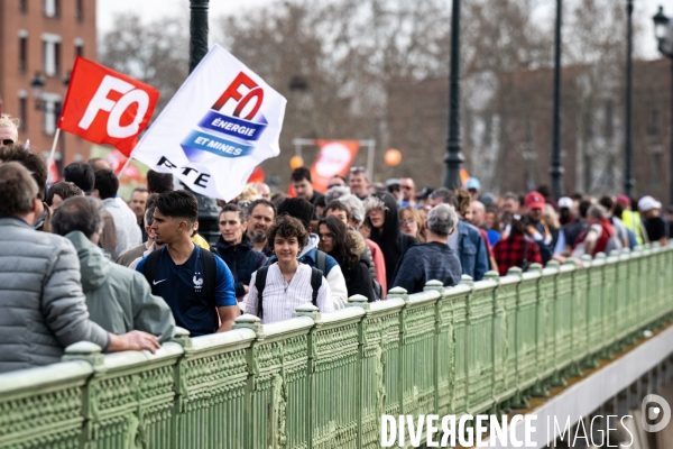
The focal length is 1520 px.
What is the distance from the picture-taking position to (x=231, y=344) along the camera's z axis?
22.0 feet

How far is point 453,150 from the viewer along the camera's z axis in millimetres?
20562

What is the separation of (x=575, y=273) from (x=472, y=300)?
222 inches

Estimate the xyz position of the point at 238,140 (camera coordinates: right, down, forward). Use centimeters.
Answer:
(-73, -62, 1130)

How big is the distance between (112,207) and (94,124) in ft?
7.46

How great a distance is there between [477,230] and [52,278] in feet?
28.1

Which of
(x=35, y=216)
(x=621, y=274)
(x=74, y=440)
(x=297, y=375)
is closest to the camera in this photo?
(x=74, y=440)

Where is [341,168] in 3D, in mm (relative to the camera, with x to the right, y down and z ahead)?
(97, -1067, 29266)

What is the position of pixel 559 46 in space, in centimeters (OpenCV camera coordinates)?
(460, -367, 3144)

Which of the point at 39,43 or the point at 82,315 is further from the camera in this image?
the point at 39,43

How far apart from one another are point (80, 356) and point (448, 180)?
1528 cm

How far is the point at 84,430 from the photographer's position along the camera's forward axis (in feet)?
17.7

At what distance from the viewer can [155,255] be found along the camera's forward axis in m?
8.08

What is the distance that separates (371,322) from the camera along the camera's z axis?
9.05 meters

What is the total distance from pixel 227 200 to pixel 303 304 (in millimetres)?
2425

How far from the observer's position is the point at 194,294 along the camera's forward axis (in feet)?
26.3

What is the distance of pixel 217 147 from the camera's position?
1105 cm

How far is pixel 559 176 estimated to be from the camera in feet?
109

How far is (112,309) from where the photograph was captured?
6.23 m

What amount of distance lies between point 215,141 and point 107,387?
5.67 meters

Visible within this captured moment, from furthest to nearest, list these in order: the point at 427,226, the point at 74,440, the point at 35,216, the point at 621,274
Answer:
the point at 621,274, the point at 427,226, the point at 35,216, the point at 74,440

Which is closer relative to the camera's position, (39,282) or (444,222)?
(39,282)

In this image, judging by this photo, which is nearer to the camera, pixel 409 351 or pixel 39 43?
pixel 409 351
